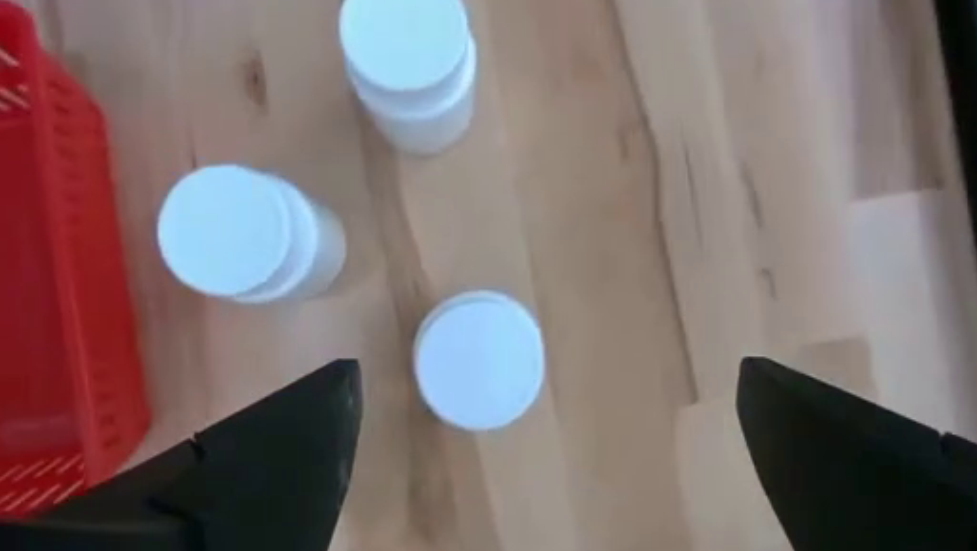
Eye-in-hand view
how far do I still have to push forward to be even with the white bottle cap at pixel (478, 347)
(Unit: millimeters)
60 millimeters
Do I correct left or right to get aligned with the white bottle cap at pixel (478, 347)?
left
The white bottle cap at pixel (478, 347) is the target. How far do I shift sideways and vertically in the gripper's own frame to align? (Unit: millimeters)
18 millimeters to the left and 21 millimeters down
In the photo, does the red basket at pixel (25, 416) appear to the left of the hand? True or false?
true
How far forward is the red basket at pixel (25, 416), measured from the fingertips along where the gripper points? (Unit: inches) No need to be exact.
4 inches
